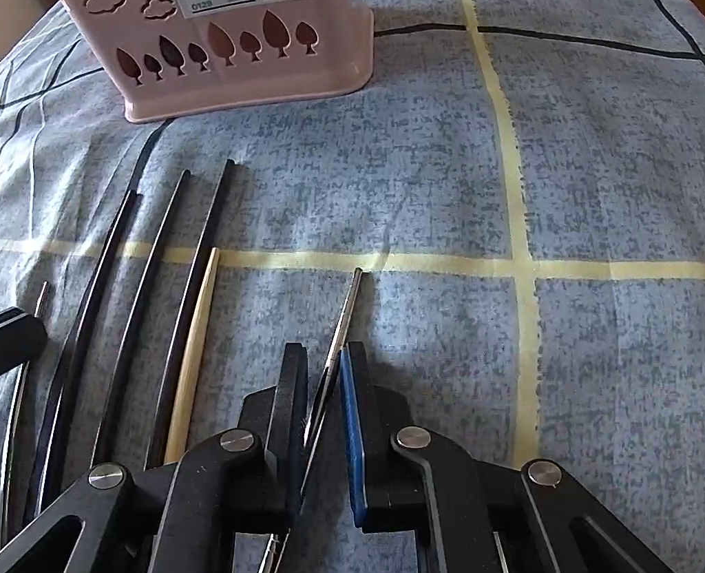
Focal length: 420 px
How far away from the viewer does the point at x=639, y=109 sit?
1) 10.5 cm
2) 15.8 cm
2) 15.8 cm
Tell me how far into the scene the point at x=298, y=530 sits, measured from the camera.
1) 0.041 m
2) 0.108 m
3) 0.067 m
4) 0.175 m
2) 0.108 m
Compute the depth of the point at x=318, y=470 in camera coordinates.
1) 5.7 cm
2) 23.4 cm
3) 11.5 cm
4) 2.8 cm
3) 11.5 cm
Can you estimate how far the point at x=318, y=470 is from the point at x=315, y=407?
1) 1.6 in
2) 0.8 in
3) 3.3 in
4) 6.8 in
2) 0.8 in
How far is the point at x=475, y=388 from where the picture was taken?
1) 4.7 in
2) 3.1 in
1) 4.7 in
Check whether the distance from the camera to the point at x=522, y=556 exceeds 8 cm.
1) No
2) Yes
1) No
